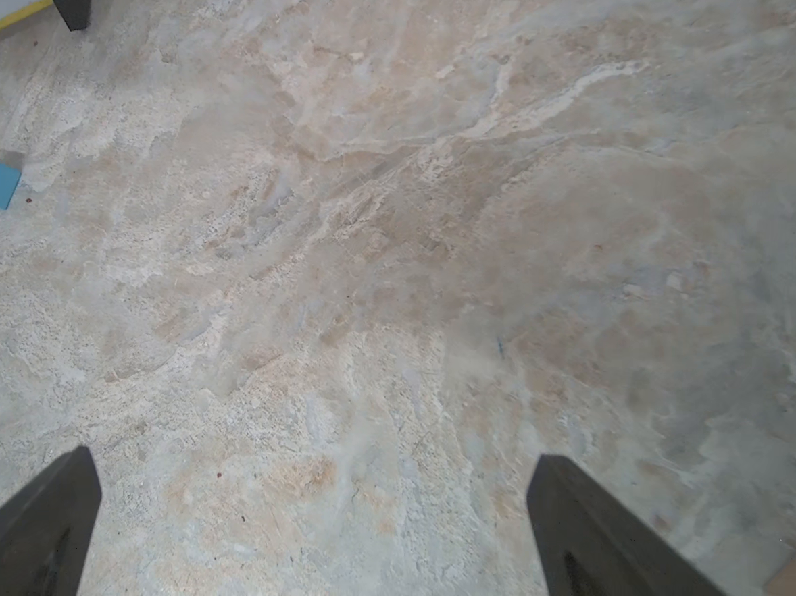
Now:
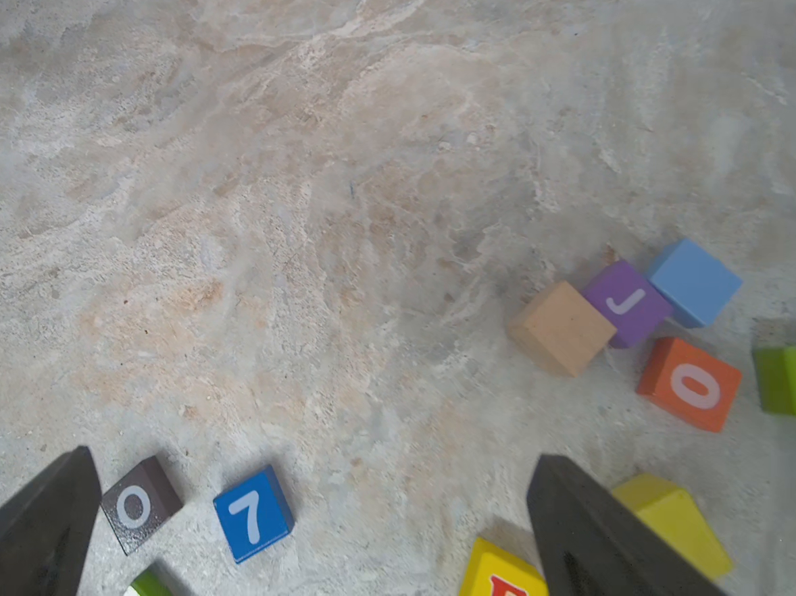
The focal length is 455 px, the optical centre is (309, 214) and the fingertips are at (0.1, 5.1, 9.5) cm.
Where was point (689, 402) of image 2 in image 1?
out of view
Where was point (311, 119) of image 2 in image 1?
[439, 247]
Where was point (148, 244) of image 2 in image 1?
[244, 401]
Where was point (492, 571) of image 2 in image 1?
out of view
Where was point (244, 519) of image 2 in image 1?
out of view
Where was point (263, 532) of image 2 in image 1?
out of view
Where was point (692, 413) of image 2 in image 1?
out of view
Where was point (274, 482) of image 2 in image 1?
out of view
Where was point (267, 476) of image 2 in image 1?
out of view
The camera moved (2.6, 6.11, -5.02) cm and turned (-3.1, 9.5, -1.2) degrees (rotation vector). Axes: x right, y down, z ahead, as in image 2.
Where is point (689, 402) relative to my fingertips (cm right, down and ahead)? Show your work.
In image 1: out of view, so can't triangulate
Estimated depth ≈ 20.8 cm
Right of the camera ≈ 17.5 cm
Down from the camera ≈ 8.0 cm
Offset = (right, down, depth) - fingertips = (17.5, 8.0, 20.8) - (0.1, 5.1, 9.5) = (17.4, 2.9, 11.3) cm
Between the fingers? no
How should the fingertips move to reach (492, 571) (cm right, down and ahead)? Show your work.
In image 1: out of view, so can't triangulate
Estimated depth ≈ 20.5 cm
Right of the camera ≈ 8.3 cm
Down from the camera ≈ 15.0 cm
Offset = (right, down, depth) - fingertips = (8.3, 15.0, 20.5) - (0.1, 5.1, 9.5) = (8.2, 9.9, 11.0) cm
Between the fingers? no
